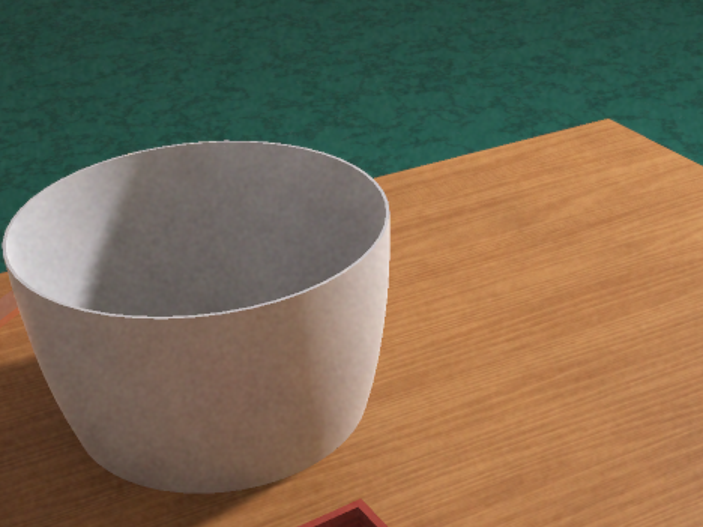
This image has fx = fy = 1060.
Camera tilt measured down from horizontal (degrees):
29
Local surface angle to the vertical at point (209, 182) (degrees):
2
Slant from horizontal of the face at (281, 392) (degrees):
84
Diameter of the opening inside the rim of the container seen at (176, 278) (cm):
12.1
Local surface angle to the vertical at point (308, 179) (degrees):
2
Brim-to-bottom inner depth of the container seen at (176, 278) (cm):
7.0
